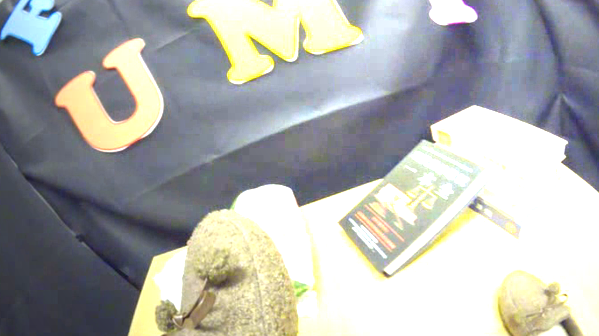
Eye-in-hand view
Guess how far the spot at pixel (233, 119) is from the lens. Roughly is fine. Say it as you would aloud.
twenty-eight inches

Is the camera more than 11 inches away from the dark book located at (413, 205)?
yes

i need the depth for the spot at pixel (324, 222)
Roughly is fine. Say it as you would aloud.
twenty-six inches

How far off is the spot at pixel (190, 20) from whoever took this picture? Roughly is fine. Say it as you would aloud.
twenty-three inches

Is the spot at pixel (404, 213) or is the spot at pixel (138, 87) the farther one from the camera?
the spot at pixel (138, 87)

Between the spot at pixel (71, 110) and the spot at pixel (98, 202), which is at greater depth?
the spot at pixel (98, 202)

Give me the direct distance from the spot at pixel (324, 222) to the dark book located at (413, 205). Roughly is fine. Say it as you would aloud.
ten inches

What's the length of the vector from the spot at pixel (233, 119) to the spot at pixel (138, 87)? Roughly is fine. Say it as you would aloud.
eleven inches

